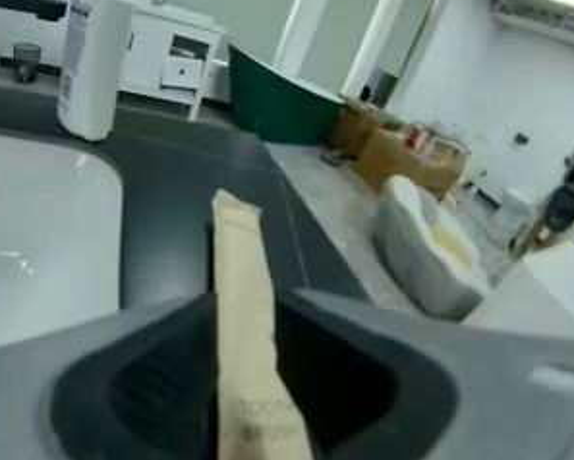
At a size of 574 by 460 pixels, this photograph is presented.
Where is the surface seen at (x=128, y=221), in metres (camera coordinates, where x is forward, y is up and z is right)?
(0.193, 0.002, -0.113)

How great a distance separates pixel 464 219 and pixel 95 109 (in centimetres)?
334.7

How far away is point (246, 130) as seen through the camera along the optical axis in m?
2.268

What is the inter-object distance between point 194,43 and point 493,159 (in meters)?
4.126

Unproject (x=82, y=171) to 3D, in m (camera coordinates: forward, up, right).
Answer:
(0.206, 0.043, -0.173)

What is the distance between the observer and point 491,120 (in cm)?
365.0

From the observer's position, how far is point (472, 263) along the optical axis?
1.641 m

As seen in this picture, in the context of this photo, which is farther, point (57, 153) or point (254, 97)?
point (254, 97)

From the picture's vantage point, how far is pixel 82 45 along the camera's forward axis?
0.162 m

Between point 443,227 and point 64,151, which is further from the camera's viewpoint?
point 443,227

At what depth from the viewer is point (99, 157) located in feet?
0.735

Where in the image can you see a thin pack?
(244,373)

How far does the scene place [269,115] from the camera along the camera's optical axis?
213.2 cm

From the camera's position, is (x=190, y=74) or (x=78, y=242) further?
(x=190, y=74)

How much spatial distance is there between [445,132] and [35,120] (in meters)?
2.743

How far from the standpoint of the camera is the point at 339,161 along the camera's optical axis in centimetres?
249.1

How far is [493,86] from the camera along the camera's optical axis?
3534 mm

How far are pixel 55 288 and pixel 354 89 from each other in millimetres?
3421
